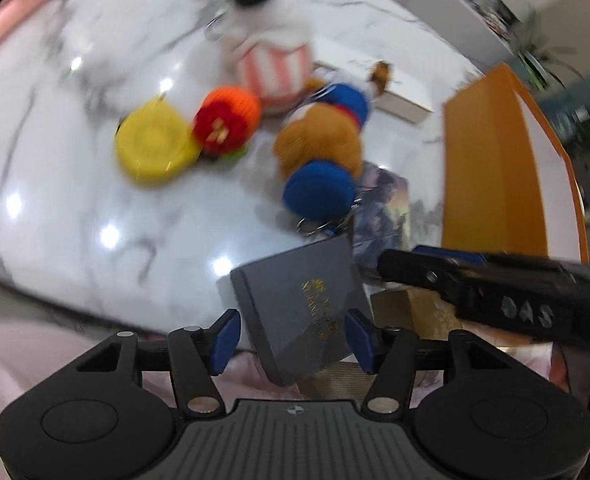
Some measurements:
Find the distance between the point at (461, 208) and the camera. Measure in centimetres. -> around 26 cm
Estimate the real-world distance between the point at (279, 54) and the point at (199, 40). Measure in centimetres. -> around 9 cm
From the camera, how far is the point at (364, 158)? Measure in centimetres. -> around 25 cm
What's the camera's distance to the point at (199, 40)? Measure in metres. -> around 0.21 m
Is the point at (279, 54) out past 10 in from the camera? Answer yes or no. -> no
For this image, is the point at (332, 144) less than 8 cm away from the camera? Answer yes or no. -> no
